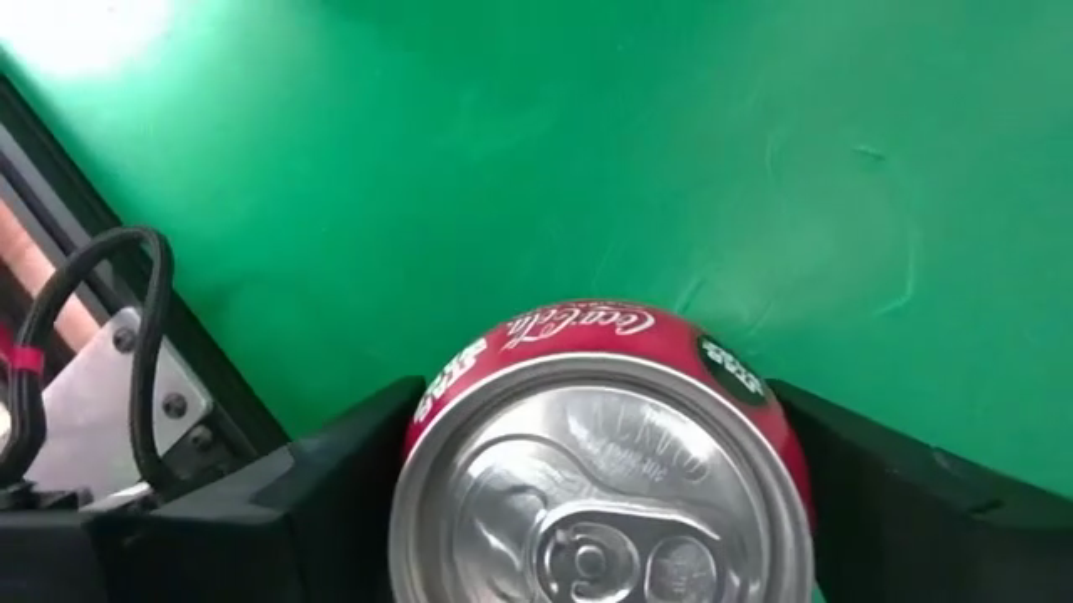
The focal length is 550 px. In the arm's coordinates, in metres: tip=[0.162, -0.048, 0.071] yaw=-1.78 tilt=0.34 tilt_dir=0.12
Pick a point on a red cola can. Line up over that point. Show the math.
Red cola can: at (601, 486)
Where the gripper would land: (591, 400)
Error right in the image ~ 0.003 m
Error up in the image ~ -0.005 m
Image right, in the arm's axes = (cos(yaw), sin(yaw)) = (cos(-1.78), sin(-1.78)) = (-0.208, -0.978)
Image up, in the arm's axes = (-sin(yaw), cos(yaw)) = (0.978, -0.208)
Move = error right * image right + error up * image up = 0.003 * (-0.208, -0.978) + (-0.005) * (0.978, -0.208) = (-0.006, -0.002) m
Goal = tip + move = (0.162, -0.048) + (-0.006, -0.002) = (0.156, -0.050) m
Length of the move = sqrt((-0.006)**2 + (-0.002)**2) = 0.006 m
Lined up already (within 0.02 m)? 0.006 < 0.02, so yes
